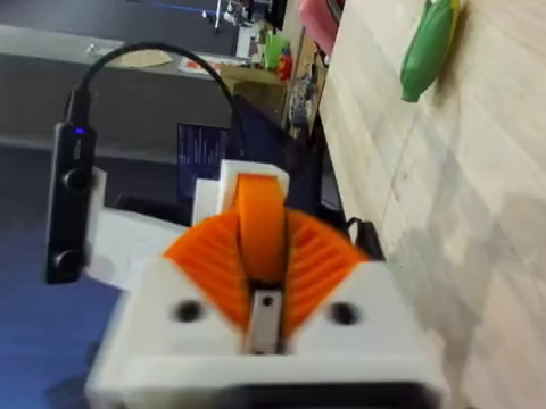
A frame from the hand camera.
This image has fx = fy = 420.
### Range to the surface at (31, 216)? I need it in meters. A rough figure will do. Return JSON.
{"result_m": 2.40}

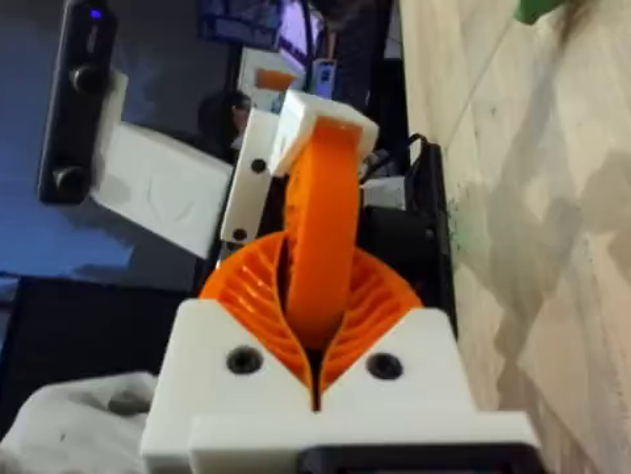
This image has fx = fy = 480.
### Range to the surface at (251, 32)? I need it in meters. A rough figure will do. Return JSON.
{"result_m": 1.74}

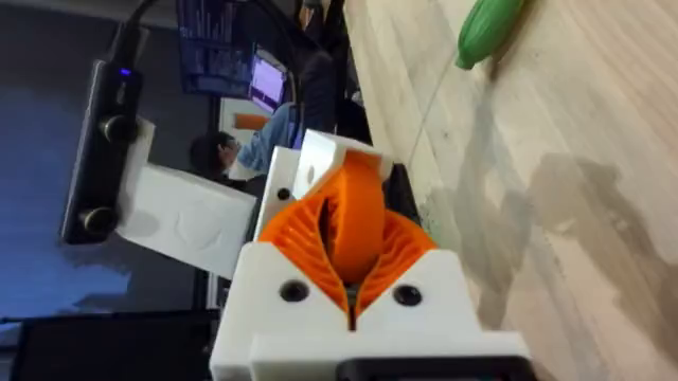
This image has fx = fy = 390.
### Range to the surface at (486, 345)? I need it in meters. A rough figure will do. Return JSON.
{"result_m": 0.10}

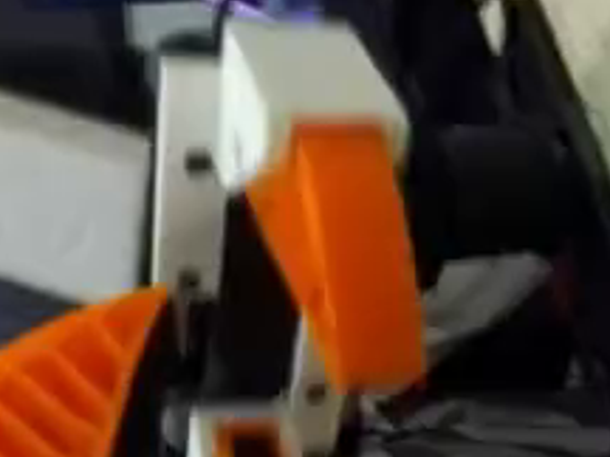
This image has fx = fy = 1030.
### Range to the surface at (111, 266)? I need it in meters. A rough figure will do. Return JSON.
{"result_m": 0.32}

